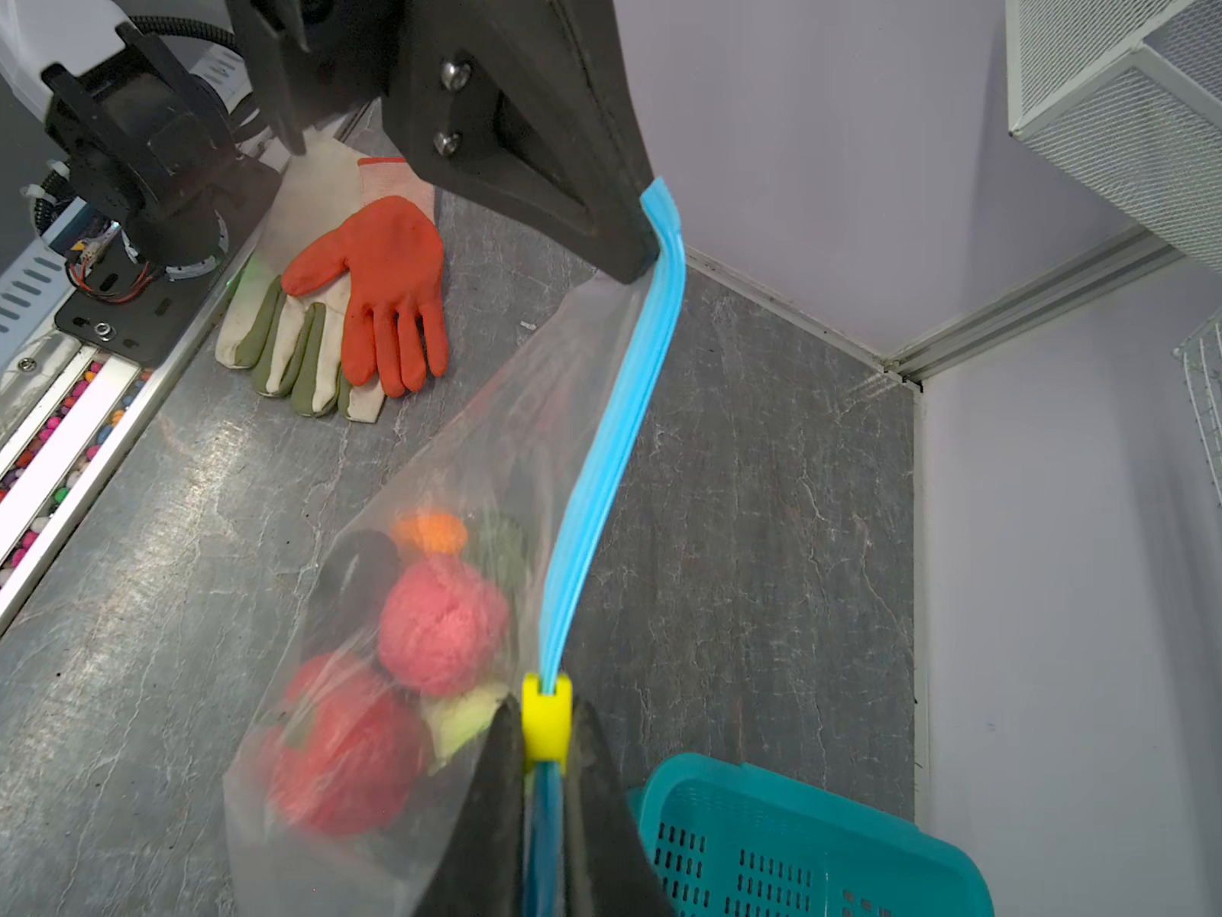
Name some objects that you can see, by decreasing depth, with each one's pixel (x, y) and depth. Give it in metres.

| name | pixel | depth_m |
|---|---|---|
| orange glove | [392, 253] | 0.446 |
| teal plastic basket | [719, 838] | 0.399 |

